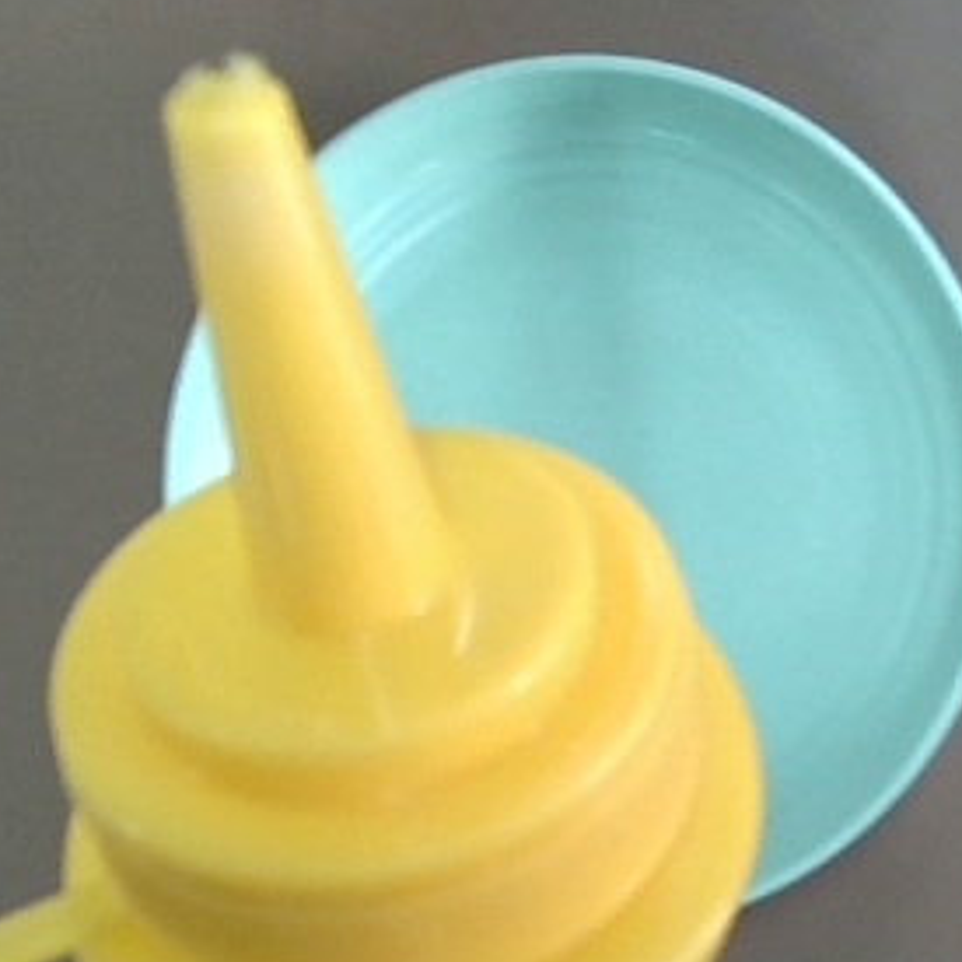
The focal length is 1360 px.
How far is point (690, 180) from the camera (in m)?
0.303
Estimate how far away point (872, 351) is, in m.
0.303
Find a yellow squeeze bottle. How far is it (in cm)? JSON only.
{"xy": [411, 746], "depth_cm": 8.1}
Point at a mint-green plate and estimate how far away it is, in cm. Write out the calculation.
Position in the image: (620, 260)
Edge pixels: (486, 66), (950, 719)
Size in pixels = √((950 - 486)² + (719 - 66)²) = 801 px
Real size ≈ 17.5 cm
Depth = focal length × real size / size in pixels = 1360 × 17.5 / 801 = 29.7 cm
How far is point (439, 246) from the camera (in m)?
0.322
